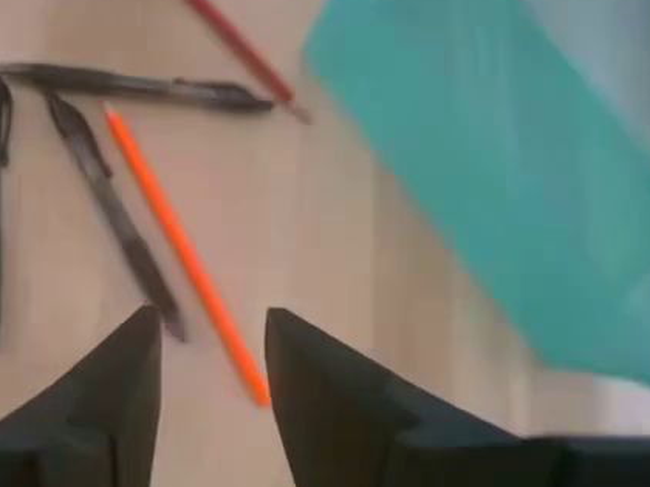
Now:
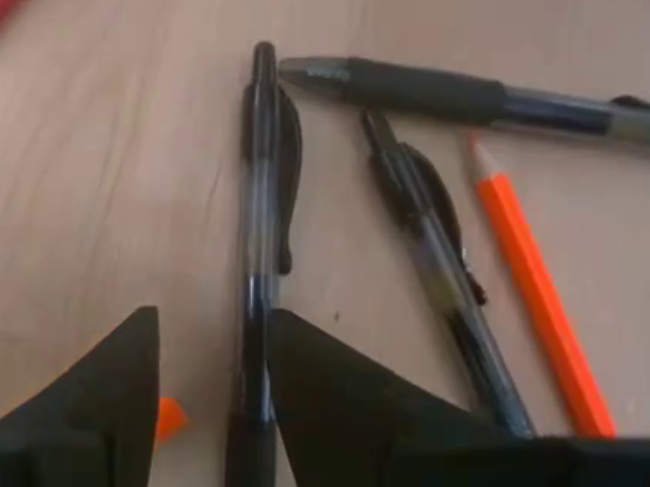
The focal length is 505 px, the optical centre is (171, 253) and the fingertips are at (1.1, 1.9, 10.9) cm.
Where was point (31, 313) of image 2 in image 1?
out of view
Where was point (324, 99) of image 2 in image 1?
[24, 83]
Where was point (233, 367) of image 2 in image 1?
out of view
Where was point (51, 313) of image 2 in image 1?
out of view
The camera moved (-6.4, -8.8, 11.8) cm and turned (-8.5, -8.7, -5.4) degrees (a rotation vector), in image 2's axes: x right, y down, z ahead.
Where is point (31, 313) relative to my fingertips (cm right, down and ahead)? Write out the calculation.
In image 1: out of view, so can't triangulate
Estimated depth ≈ 11.9 cm
Right of the camera = (x − centre x) × depth / focal length = (31 − 171) × 11.9 / 505 = -3.3 cm
Down from the camera = (y − centre y) × depth / focal length = (313 − 253) × 11.9 / 505 = 1.4 cm
Offset = (right, down, depth) − fingertips = (-3.3, 1.4, 11.9) − (1.1, 1.9, 10.9) = (-4.4, -0.5, 1.0) cm
Is that point where the fingertips would close? maybe
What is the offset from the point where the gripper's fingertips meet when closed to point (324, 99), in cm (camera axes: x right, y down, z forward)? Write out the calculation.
In image 1: (24, 83)
Lens distortion: small
With the camera's turn undone = (24, 83) rotated by (8.5, 8.7, 5.4) degrees = (118, -9)
Disparity in x = 118 − 324 = -206 px
Pixels from centre = 118 − 171 = -53 px
Depth = (focal length × move right − pixels from centre × move ahead) / disparity = (505 × (-6.4) − (-53) × 11.8) / (-206) = (-3232 − (-625.4)) / (-206) = -2606.6 / (-206) = 12.7 cm
Right of the camera = (x − centre x) × depth / focal length = (324 − 171) × 12.7 / 505 = 3.8 cm
Down from the camera = (y − centre y) × depth / focal length = (99 − 253) × 12.7 / 505 = -3.9 cm
Offset = (right, down, depth) − fingertips = (3.8, -3.9, 12.7) − (1.1, 1.9, 10.9) = (2.7, -5.8, 1.8) cm
Is that point where the fingertips would close? no
